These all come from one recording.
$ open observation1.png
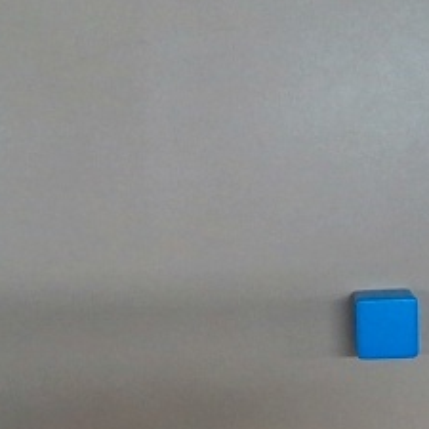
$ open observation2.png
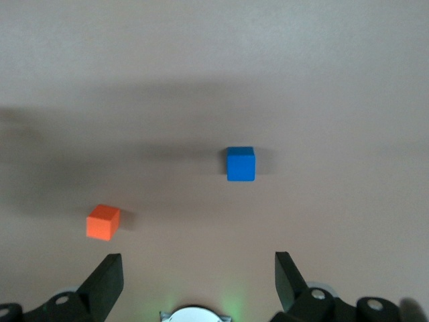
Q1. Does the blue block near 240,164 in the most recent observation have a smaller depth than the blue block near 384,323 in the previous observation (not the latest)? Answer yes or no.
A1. yes

